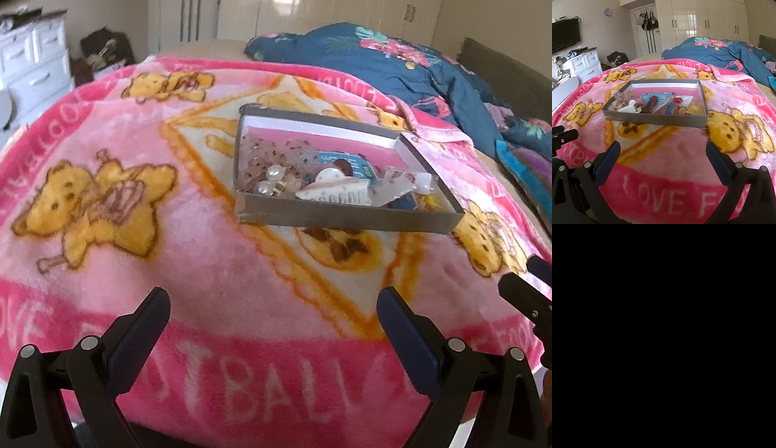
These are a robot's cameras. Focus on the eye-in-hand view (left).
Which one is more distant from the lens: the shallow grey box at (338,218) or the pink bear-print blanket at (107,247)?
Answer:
The shallow grey box
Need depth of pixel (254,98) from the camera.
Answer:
~0.501 m
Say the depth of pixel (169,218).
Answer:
~0.240 m
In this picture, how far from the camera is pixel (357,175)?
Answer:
~0.350 m
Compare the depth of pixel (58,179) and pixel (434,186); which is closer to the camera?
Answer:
Pixel (58,179)
